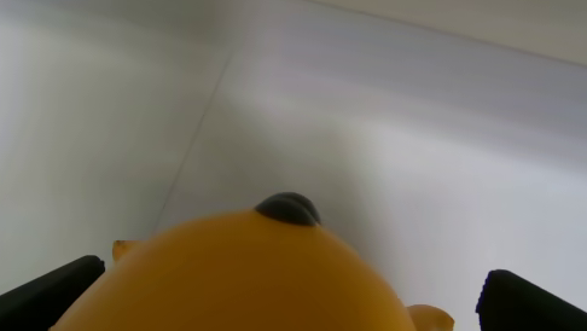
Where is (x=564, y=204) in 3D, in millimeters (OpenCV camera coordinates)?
(118, 17, 175)

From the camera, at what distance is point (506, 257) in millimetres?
167

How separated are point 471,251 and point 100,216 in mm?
163

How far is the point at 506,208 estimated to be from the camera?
17.5 cm

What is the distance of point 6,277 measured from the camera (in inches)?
6.45

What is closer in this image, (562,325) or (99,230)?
(562,325)

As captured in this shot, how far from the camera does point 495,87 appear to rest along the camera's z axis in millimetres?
197

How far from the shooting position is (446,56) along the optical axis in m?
0.204

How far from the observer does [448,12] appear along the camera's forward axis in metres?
0.198

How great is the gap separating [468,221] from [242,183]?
0.100m

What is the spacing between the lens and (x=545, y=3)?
17.7cm

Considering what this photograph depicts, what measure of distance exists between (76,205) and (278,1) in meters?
0.149

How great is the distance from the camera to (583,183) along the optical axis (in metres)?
0.179

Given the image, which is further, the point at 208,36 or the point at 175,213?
the point at 208,36

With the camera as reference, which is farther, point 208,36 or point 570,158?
point 208,36

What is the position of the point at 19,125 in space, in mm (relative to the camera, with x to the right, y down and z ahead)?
(-139, -21, 191)

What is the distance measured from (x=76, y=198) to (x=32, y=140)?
42mm
